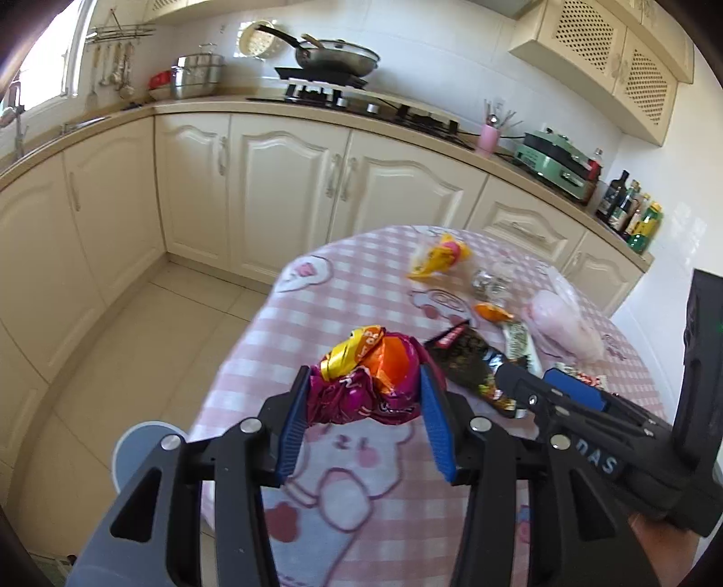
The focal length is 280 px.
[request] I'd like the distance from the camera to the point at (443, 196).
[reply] 741mm
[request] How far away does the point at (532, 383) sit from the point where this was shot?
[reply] 125mm
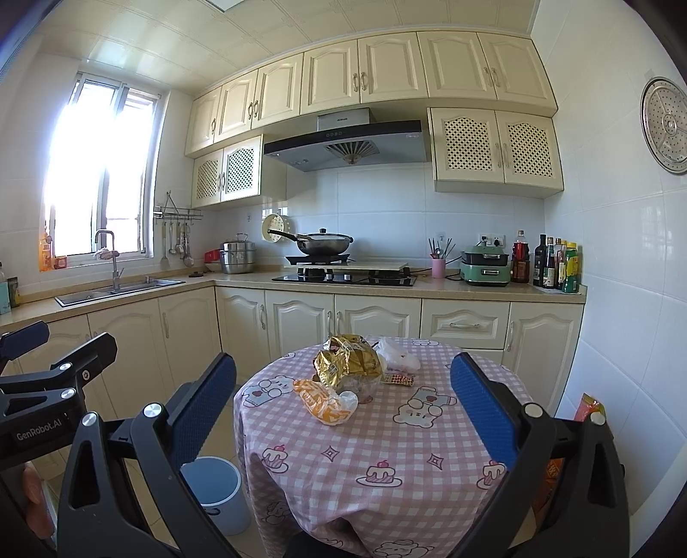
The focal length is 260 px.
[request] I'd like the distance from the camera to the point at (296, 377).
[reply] 531mm
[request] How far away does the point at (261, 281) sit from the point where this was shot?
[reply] 1401mm
